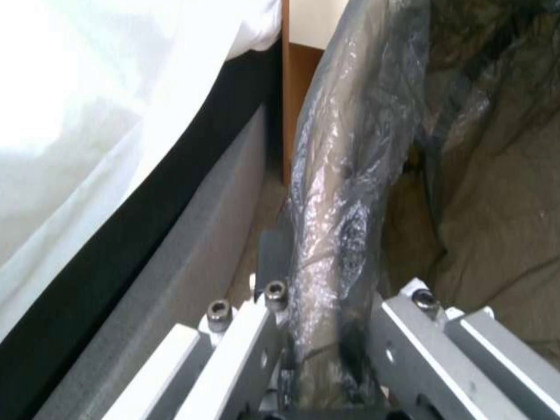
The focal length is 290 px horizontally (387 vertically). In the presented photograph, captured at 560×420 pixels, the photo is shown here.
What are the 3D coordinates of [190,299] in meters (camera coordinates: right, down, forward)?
(-0.135, 0.102, 0.440)

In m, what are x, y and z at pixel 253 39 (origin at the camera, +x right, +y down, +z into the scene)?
(-0.041, -0.195, 0.445)

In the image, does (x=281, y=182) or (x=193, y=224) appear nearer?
(x=193, y=224)

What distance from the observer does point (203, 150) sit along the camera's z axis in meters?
0.455

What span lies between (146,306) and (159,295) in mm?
19

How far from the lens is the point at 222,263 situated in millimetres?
527

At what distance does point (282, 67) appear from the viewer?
0.620m

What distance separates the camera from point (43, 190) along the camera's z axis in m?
0.180

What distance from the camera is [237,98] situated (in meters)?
0.499

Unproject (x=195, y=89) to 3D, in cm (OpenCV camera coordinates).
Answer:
(-6.9, -7.3, 23.6)

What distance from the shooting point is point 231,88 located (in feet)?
1.543

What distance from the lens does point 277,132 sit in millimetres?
709

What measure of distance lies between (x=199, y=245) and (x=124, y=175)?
22.2 centimetres

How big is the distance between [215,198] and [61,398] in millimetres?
272

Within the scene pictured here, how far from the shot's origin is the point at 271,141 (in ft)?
2.355

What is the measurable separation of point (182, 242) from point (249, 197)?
0.209m

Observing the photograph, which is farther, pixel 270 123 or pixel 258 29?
pixel 270 123

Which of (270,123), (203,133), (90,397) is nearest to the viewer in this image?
(90,397)

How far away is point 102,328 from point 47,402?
0.247 feet

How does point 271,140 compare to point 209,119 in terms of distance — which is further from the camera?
point 271,140

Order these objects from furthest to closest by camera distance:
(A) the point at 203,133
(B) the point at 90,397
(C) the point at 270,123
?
(C) the point at 270,123 → (A) the point at 203,133 → (B) the point at 90,397

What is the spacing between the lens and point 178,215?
0.449m

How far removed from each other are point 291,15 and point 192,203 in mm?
298
